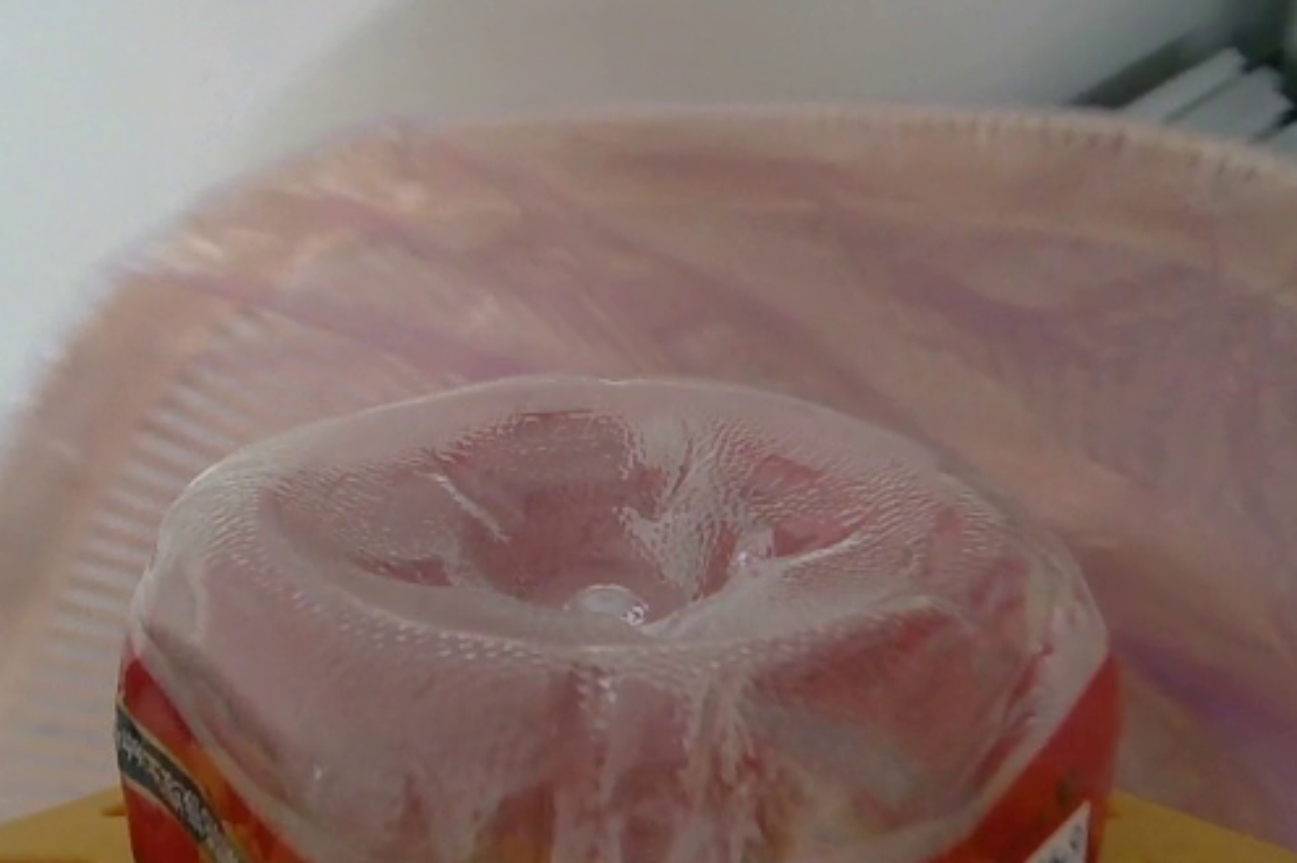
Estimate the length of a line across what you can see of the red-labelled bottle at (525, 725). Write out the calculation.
Physical size ~ 6.8 cm
Edge pixels: (116, 725), (1117, 725)
Size in pixels = 1117 - 116 = 1001 px
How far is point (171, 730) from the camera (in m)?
0.07
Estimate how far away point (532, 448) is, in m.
0.10
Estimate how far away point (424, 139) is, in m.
0.17
